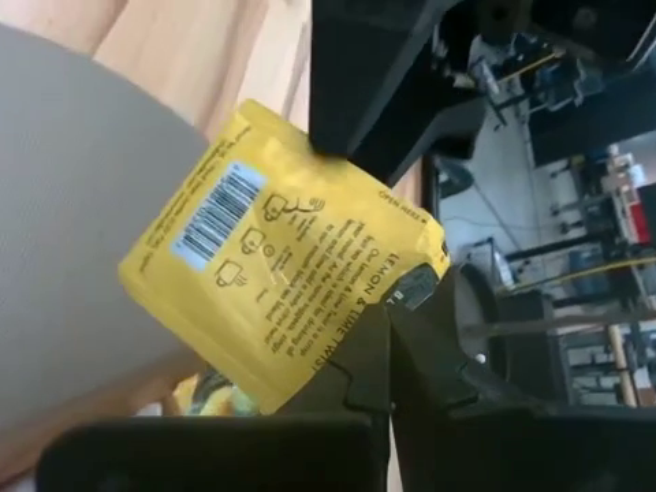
range point x=279, y=129 to the yellow packet near x=279, y=295: 0.05 meters
the yellow packet near x=279, y=295 depth from viewpoint: 0.11 meters
depth at point x=629, y=294: 2.69 meters
depth of point x=552, y=290: 3.12 meters
est. distance point x=604, y=120 to point x=67, y=335: 5.36 meters
